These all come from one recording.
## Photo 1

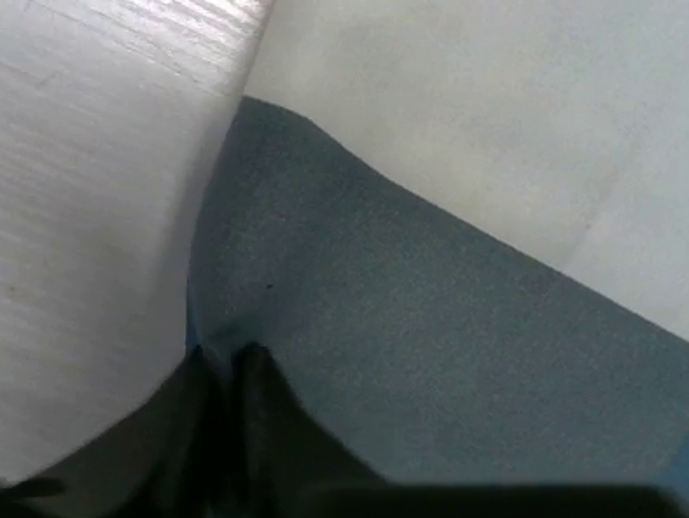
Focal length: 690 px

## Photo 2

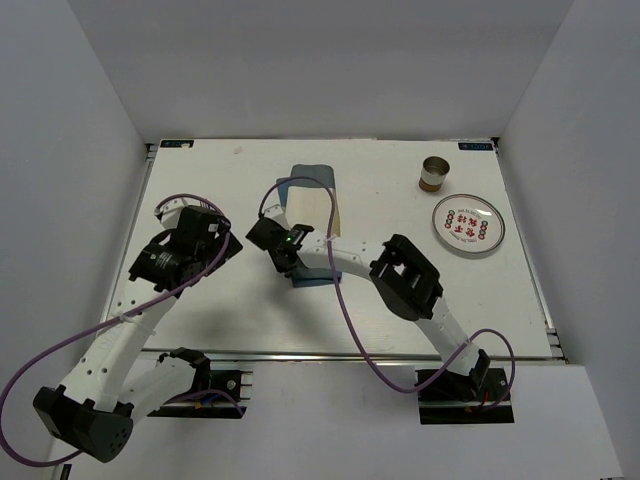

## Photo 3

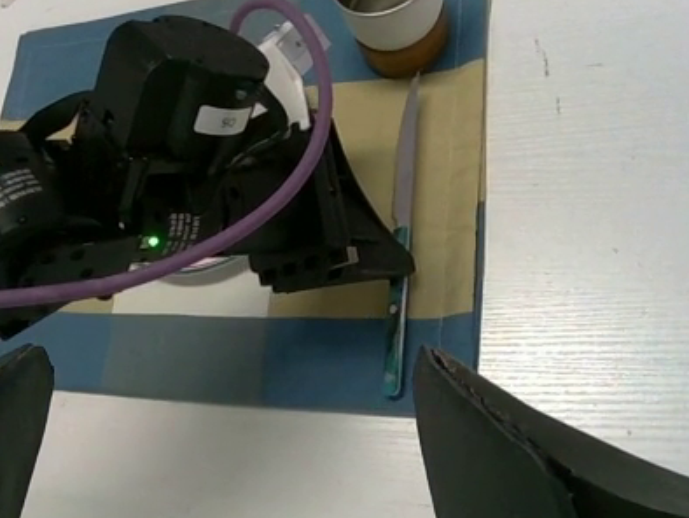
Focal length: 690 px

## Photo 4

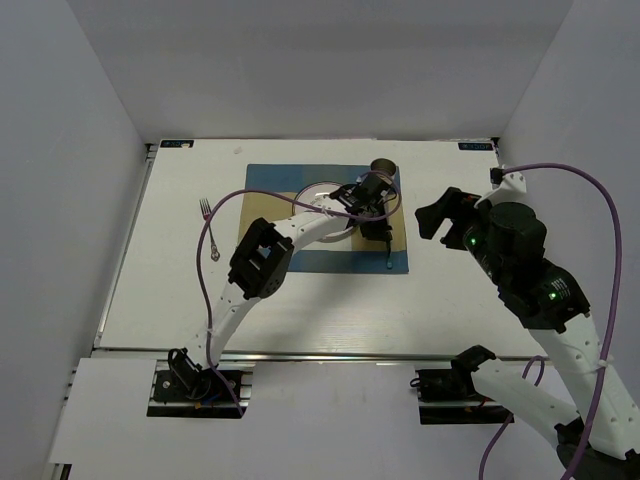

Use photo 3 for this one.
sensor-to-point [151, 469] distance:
49.0 cm
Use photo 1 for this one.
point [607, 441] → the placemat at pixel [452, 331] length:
5.5 cm
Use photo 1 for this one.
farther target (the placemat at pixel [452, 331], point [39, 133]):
the placemat at pixel [452, 331]
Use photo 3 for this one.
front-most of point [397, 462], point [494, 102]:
point [397, 462]
